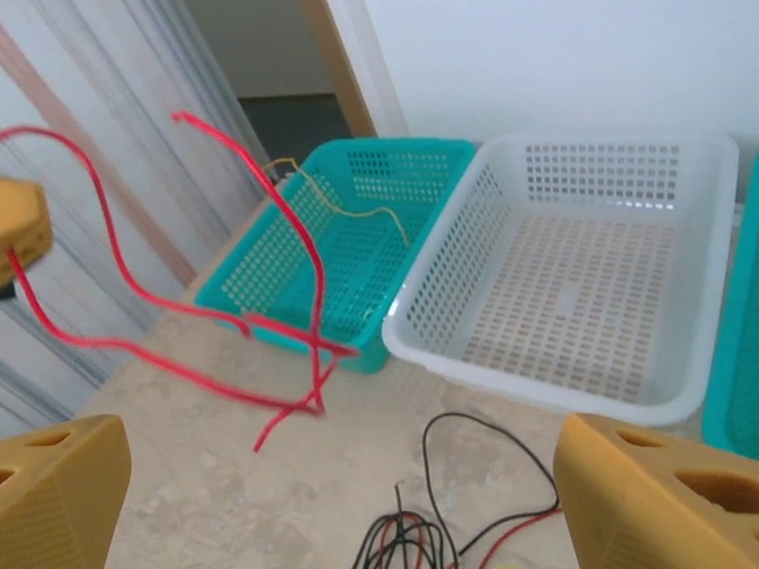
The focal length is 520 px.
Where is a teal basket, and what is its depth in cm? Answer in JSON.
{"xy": [408, 176], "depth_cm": 76.1}
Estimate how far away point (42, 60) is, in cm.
70.2
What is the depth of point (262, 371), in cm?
66.9
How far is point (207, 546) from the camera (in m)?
0.529
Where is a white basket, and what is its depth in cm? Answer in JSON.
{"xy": [563, 287], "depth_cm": 58.1}
